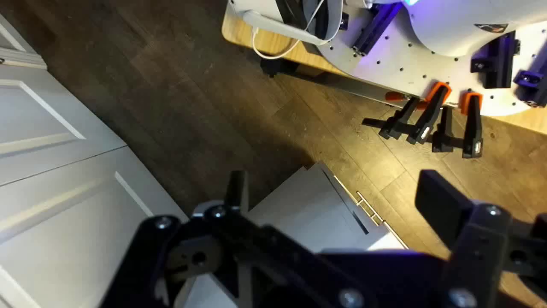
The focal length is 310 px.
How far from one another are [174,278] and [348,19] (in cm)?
51.6

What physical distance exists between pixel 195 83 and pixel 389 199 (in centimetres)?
116.2

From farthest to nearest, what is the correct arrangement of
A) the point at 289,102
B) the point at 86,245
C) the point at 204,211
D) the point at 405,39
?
the point at 289,102 > the point at 86,245 > the point at 405,39 > the point at 204,211

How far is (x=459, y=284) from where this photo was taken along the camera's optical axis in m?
0.07

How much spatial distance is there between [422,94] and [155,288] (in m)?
0.57

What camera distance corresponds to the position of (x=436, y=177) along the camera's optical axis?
0.478 feet

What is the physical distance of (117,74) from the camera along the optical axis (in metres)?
1.60

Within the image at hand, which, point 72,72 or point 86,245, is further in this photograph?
point 72,72

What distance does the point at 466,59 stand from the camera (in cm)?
52.6

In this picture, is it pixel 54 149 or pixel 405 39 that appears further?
pixel 54 149

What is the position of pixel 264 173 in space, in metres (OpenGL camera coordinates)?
(-0.056, -0.096, -1.638)

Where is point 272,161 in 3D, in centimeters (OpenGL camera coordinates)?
(-1.8, -3.3, -162.6)

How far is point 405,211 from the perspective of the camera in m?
1.64

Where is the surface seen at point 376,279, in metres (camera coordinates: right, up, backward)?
(0.028, -0.034, -0.086)

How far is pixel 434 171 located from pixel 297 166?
1.47 meters

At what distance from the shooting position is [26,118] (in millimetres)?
1267

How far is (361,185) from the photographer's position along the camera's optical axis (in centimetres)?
162.8

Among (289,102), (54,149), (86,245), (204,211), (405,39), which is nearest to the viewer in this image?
(204,211)

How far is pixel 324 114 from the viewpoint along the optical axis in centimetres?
157.7

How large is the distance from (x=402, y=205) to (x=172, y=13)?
1.51 meters

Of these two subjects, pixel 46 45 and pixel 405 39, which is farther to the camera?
pixel 46 45

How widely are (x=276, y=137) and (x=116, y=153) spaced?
0.80 meters

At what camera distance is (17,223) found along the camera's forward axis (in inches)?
35.15
